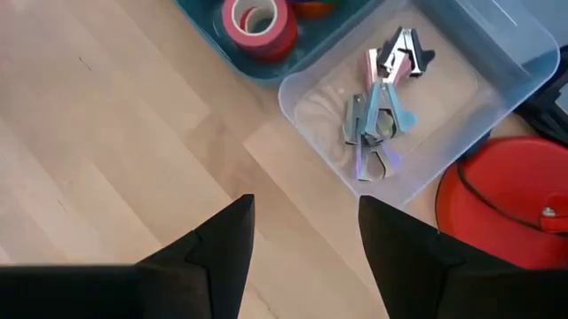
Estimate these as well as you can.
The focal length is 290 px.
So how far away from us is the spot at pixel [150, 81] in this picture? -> It's roughly 32.1 cm from the lens.
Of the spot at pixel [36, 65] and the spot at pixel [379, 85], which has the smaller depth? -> It looks like the spot at pixel [379, 85] is nearer.
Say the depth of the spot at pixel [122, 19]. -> 32.4 cm.
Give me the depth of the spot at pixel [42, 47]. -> Approximately 32.8 cm.
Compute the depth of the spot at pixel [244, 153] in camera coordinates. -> Looks like 31.4 cm.
